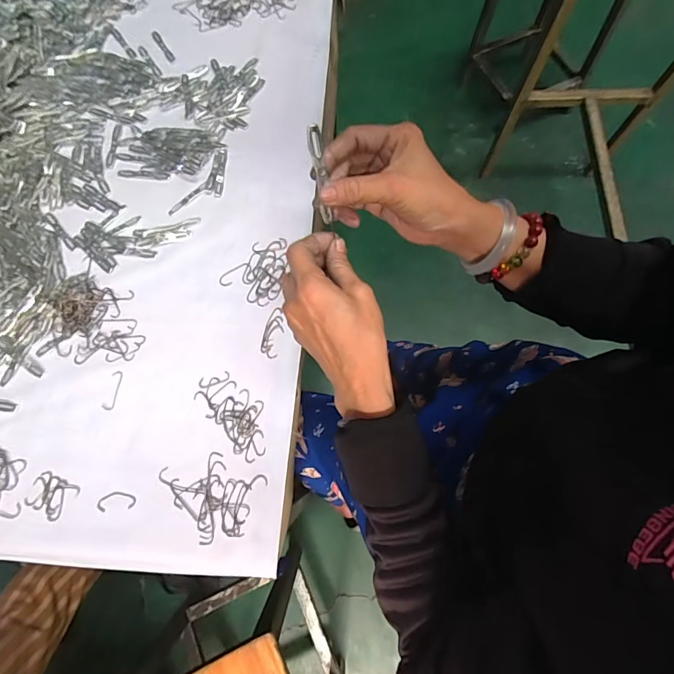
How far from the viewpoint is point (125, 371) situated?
1.513 ft

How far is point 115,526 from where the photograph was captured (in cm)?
41.3

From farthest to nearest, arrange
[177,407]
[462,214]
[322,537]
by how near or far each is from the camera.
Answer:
[322,537] → [177,407] → [462,214]

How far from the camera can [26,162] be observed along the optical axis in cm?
52.7

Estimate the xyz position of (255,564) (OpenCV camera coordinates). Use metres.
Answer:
(-0.080, 0.223, 0.402)

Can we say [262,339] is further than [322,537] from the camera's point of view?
No

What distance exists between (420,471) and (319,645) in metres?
0.89

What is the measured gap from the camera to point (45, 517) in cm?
41.7

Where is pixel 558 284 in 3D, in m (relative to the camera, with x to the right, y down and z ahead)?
(0.193, -0.046, 0.358)

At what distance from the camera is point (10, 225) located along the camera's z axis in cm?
50.6

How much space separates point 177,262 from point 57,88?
1.077ft

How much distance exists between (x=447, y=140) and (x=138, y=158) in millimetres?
1294

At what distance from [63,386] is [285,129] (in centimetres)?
42.5

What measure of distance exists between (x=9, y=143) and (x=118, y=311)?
0.28 meters

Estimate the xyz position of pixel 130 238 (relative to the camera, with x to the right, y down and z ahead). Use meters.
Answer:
(-0.254, -0.121, 0.506)

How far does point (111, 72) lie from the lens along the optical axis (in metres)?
0.58

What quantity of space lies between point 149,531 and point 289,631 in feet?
2.74

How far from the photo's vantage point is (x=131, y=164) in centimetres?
54.1

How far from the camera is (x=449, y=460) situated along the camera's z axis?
46.6cm

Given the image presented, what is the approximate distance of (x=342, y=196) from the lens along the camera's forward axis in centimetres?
29.8

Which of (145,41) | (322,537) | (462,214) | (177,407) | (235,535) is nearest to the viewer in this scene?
(462,214)

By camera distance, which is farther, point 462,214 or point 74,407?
point 74,407

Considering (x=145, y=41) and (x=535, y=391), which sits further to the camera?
(x=145, y=41)
